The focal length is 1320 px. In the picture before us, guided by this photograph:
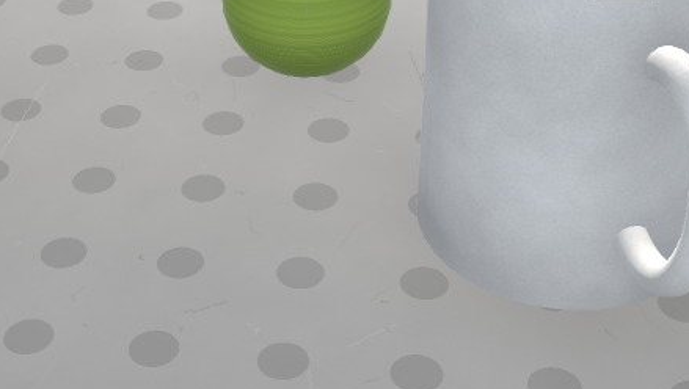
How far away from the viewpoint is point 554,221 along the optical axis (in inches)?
14.85

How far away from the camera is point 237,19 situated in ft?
1.537

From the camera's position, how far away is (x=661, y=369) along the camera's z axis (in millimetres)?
379

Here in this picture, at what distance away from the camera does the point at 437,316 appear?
39.4 cm

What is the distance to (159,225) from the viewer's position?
42.5 centimetres

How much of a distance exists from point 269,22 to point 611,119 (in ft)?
0.487

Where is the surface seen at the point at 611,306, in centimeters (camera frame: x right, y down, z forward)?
(7.8, 3.3, 39.7)

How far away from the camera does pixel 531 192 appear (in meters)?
0.373

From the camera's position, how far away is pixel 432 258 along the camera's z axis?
0.414 m

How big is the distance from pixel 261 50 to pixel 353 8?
1.45 inches

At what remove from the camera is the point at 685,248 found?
1.119 ft

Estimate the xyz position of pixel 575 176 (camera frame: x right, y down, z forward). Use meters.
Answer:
(0.063, -0.005, 0.366)
